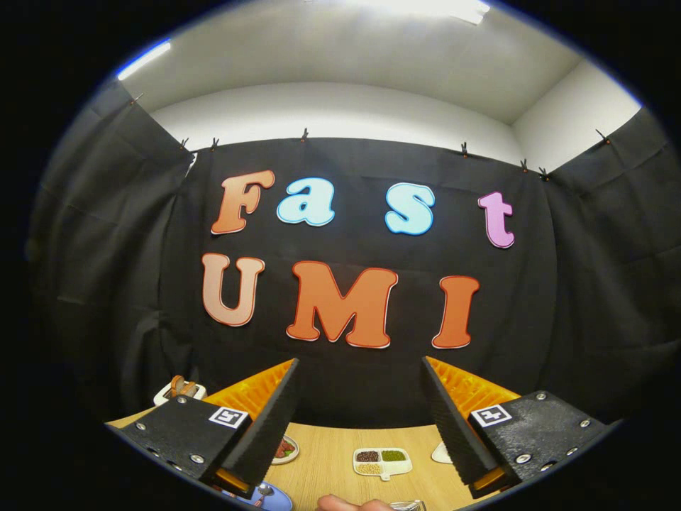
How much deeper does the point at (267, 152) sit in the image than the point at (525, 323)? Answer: Roughly 33.4 centimeters.
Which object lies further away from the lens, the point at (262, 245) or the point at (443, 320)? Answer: That would be the point at (262, 245).
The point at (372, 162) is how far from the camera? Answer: Depth: 87.0 centimeters.
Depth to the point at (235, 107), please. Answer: Its depth is about 141.7 centimeters.
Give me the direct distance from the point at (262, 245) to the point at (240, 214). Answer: It's about 19.2 centimeters.
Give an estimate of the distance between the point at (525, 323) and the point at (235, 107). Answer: Just about 247.1 centimeters.
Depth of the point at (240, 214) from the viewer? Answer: Approximately 86.1 centimeters.
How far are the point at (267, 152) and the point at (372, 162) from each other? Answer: My estimate is 48.9 centimeters.
